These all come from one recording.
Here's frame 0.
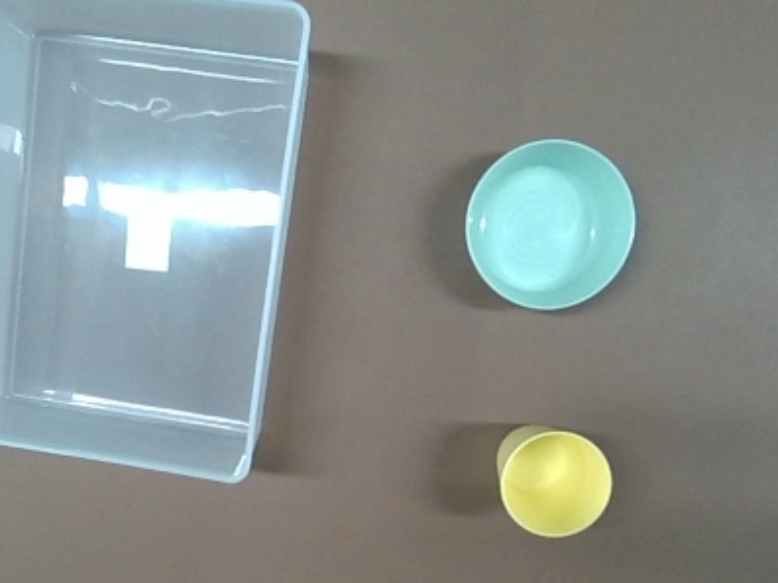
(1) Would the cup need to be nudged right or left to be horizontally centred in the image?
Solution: Left
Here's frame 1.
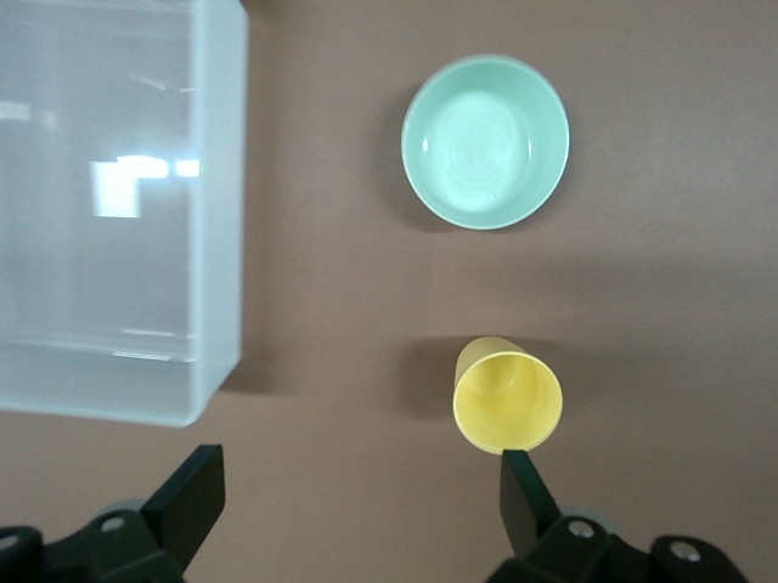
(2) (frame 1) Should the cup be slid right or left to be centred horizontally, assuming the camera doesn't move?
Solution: Left
